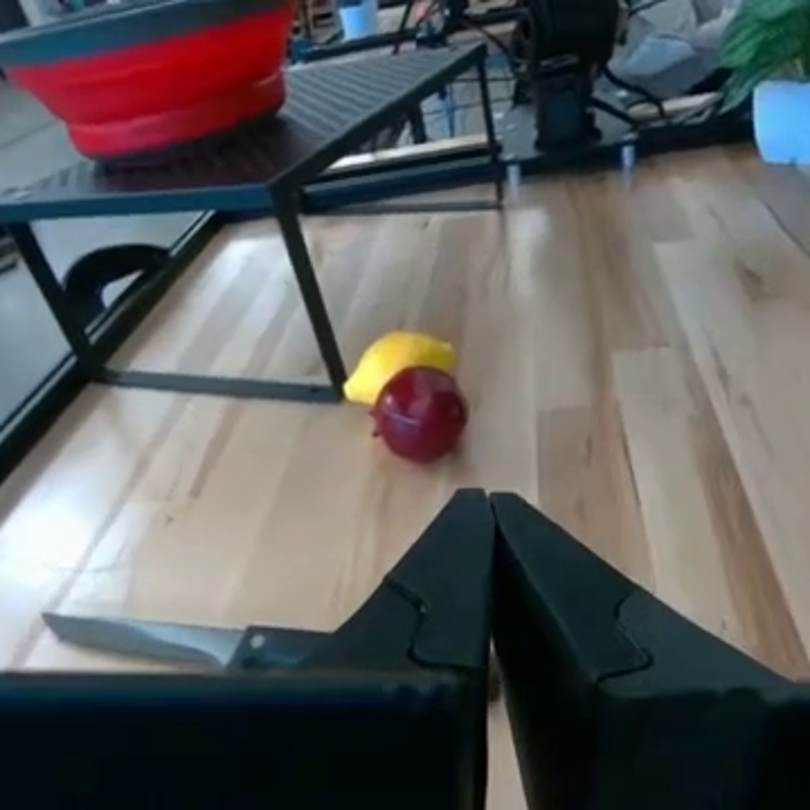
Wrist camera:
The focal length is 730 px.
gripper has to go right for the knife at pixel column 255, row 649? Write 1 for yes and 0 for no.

0

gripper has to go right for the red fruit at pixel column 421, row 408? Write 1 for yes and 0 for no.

0

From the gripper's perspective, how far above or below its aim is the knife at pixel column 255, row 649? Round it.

5 inches down

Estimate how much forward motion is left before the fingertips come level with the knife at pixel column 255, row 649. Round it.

5 inches

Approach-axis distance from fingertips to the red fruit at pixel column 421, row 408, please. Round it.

9 inches

